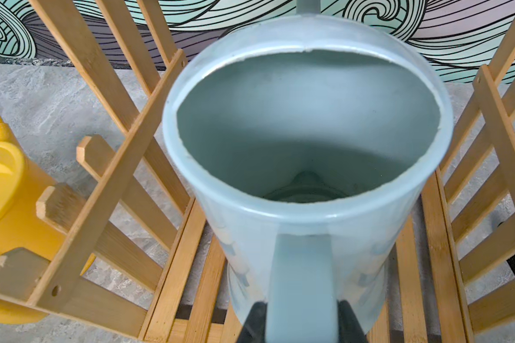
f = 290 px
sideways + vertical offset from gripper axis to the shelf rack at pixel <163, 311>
The in-plane displacement from the gripper axis to the shelf rack at pixel <163, 311> amounts to 12 centimetres left and 15 centimetres down.
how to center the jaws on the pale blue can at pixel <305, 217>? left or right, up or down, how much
The offset is 0 centimetres right and 3 centimetres up.
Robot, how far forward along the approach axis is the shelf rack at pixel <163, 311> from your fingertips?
Looks like 11 centimetres.
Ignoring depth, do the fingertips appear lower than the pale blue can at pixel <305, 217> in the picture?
Yes.
